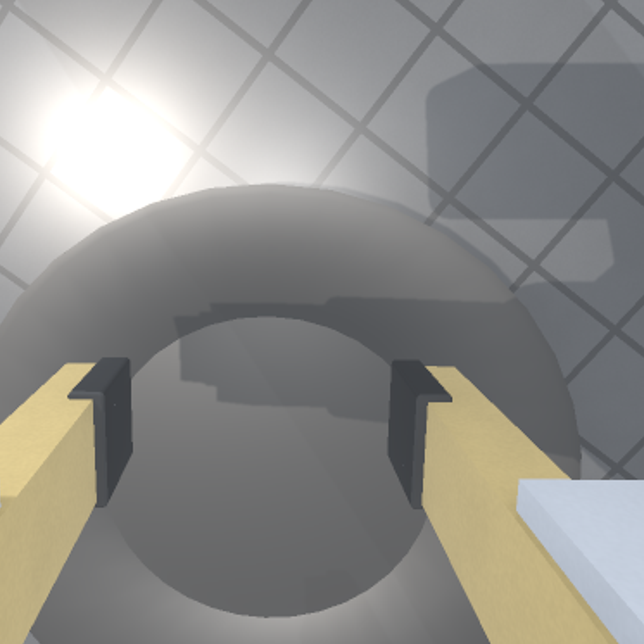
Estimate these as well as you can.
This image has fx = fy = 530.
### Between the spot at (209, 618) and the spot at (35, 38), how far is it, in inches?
8.5 inches.

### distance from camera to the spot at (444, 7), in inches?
6.2 inches.

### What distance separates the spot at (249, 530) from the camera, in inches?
8.0 inches.

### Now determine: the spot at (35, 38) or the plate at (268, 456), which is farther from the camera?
The plate at (268, 456).

